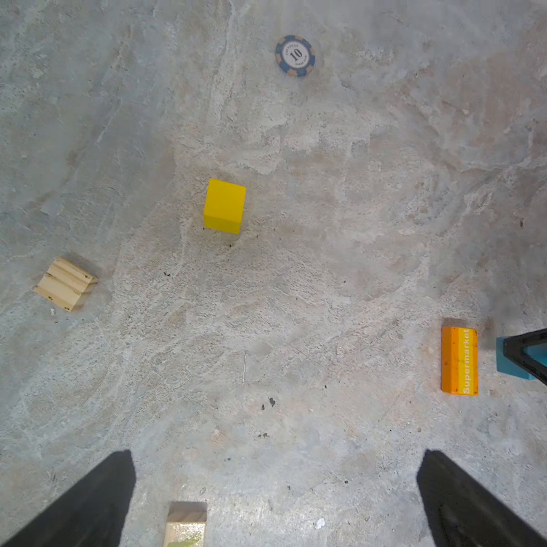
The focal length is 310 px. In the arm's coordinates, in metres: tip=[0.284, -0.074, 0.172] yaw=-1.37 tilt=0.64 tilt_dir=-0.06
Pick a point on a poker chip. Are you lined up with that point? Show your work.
Poker chip: at (295, 55)
Where the gripper would land if lowered straight down: (235, 389)
Error right in the picture ≈ 0.054 m
Error up in the picture ≈ 0.301 m
Picture right, in the arm's axes = (cos(yaw), sin(yaw)) = (cos(-1.37), sin(-1.37)) = (0.199, -0.980)
Picture up, in the arm's axes = (-sin(yaw), cos(yaw)) = (0.980, 0.199)
Move = error right * picture right + error up * picture up = 0.054 * (0.199, -0.980) + 0.301 * (0.980, 0.199) = (0.306, 0.007) m
Goal = tip + move = (0.284, -0.074) + (0.306, 0.007) = (0.590, -0.067) m
Length of the move = sqrt(0.306^2 + 0.007^2) = 0.306 m
Lined up (within 0.02 m)? 0.306 >= 0.02, so no
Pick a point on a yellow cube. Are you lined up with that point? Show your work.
Yellow cube: at (224, 205)
Where the gripper would land if lowered straight down: (235, 389)
Error right in the picture ≈ -0.014 m
Error up in the picture ≈ 0.138 m
Picture right, in the arm's axes = (cos(yaw), sin(yaw)) = (cos(-1.37), sin(-1.37)) = (0.199, -0.980)
Picture up, in the arm's axes = (-sin(yaw), cos(yaw)) = (0.980, 0.199)
Move = error right * picture right + error up * picture up = -0.014 * (0.199, -0.980) + 0.138 * (0.980, 0.199) = (0.132, 0.041) m
Goal = tip + move = (0.284, -0.074) + (0.132, 0.041) = (0.416, -0.033) m
Length of the move = sqrt(0.132^2 + 0.041^2) = 0.138 m
Lined up (within 0.02 m)? 0.138 >= 0.02, so no
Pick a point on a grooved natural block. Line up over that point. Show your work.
Grooved natural block: at (65, 283)
Where the gripper would land if lowered straight down: (235, 389)
Error right in the picture ≈ -0.131 m
Error up in the picture ≈ 0.079 m
Picture right, in the arm's axes = (cos(yaw), sin(yaw)) = (cos(-1.37), sin(-1.37)) = (0.199, -0.980)
Picture up, in the arm's axes = (-sin(yaw), cos(yaw)) = (0.980, 0.199)
Move = error right * picture right + error up * picture up = -0.131 * (0.199, -0.980) + 0.079 * (0.980, 0.199) = (0.051, 0.144) m
Goal = tip + move = (0.284, -0.074) + (0.051, 0.144) = (0.335, 0.070) m
Length of the move = sqrt(0.051^2 + 0.144^2) = 0.153 m
Lined up to begin with (within 0.02 m)? 0.153 >= 0.02, so no
